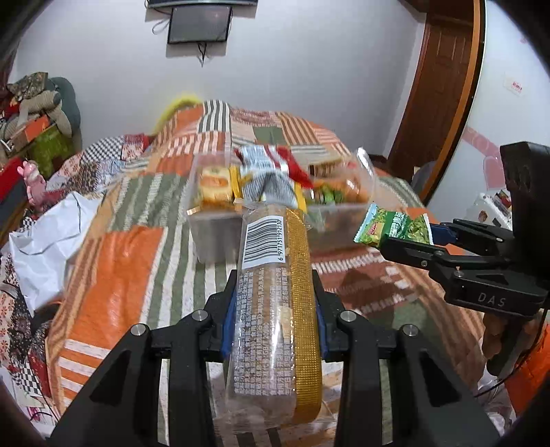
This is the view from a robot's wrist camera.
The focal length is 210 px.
What's the z-distance of point (253, 258) from the camera in cm?
Looks like 10.1 centimetres.
Please tell me the depth of point (245, 315) as seen from the camera. (Unit: cm)
That's 8.0 centimetres.
What is the Euclidean distance between point (253, 258) and point (245, 315) in cm?
approx 3.0 centimetres
Distance, point (330, 319) to point (430, 194) in cm?
Best guess: 150.0 centimetres.
Estimate the distance from the camera to point (430, 194). (Unit: cm)
Close to 114.9 centimetres.
Can you tell if point (416, 186) is more than 60 centimetres away from the camera?
yes
Estimate the real-world distance between point (416, 186) and point (254, 41). (Unit: cm)
Roughly 172.8 centimetres.
So how far away from us is point (143, 236) in this picture in cm?
25.1 centimetres or so.
